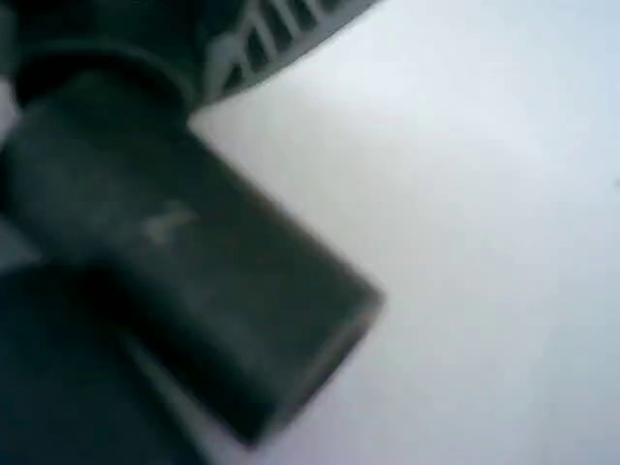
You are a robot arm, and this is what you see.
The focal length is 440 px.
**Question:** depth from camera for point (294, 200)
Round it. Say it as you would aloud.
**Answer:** thirteen centimetres

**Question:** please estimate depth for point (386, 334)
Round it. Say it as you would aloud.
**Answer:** sixteen centimetres

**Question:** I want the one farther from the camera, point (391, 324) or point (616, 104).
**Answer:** point (391, 324)

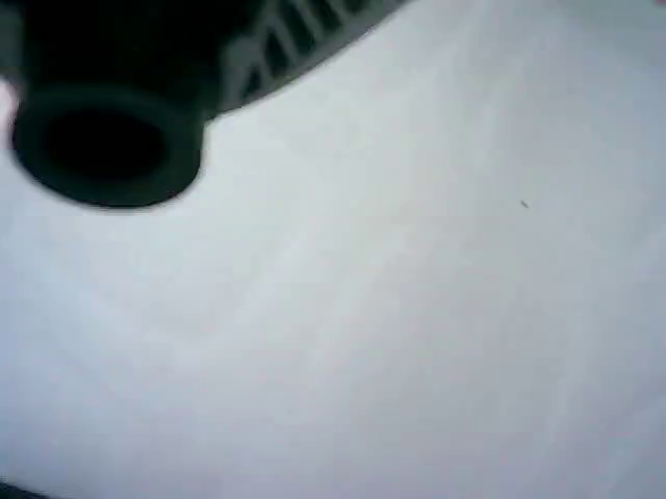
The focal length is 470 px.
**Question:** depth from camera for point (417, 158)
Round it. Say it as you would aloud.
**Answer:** twenty-four centimetres

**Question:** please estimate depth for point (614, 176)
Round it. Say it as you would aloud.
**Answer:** twenty-four centimetres

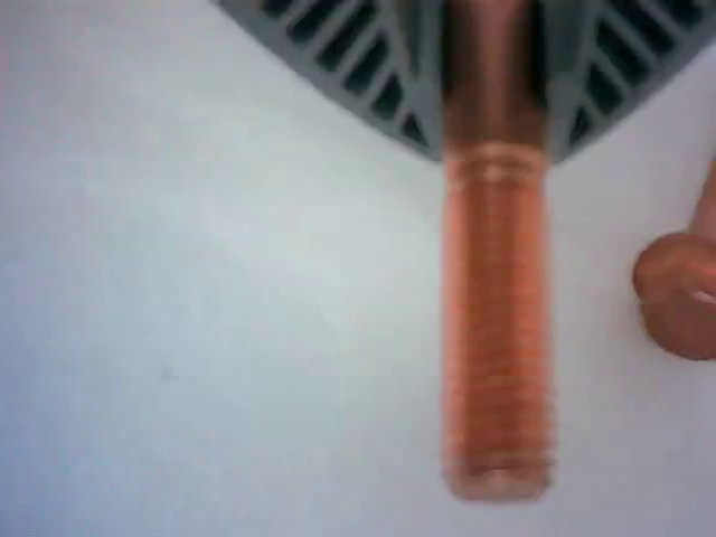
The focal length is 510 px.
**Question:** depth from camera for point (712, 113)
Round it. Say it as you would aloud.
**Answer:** twelve centimetres

